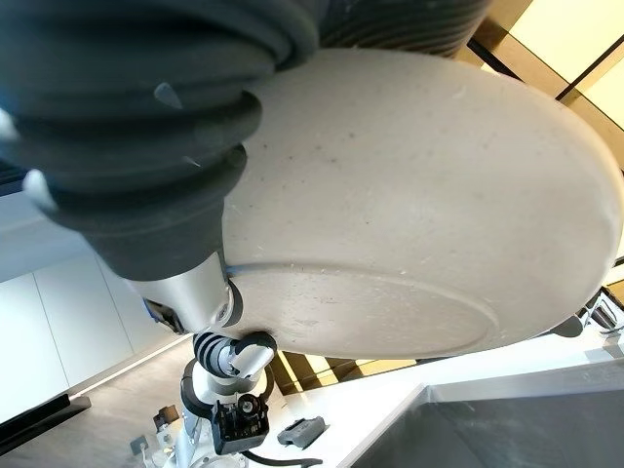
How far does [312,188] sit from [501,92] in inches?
1.75

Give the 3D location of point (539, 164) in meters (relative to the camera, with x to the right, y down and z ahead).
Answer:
(0.056, -0.020, 0.072)

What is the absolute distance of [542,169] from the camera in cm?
7.3

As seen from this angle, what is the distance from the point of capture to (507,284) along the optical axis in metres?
0.12

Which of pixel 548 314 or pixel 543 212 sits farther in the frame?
pixel 548 314

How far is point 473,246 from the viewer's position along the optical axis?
0.09m

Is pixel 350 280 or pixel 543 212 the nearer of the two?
pixel 543 212

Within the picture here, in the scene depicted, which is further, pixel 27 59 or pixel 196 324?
pixel 196 324

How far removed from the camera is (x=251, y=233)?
9.7cm

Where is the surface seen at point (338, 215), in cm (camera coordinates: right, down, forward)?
(1.2, -0.9, 8.8)

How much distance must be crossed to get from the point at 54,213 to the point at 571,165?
0.11m

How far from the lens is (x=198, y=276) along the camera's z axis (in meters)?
0.09

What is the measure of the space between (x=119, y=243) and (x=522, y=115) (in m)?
0.09

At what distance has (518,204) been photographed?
0.08 m

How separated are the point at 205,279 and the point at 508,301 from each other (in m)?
0.12

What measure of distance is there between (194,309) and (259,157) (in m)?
0.06

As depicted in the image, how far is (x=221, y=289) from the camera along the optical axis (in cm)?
11.4

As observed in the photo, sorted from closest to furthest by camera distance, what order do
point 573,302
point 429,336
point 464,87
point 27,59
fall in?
point 27,59
point 464,87
point 573,302
point 429,336

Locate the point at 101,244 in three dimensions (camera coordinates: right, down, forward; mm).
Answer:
(-43, -1, 68)

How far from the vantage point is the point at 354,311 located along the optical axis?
0.525 feet

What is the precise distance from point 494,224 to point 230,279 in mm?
90

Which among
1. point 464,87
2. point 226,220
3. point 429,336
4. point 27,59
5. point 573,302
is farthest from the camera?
point 429,336

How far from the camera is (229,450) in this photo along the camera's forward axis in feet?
1.15
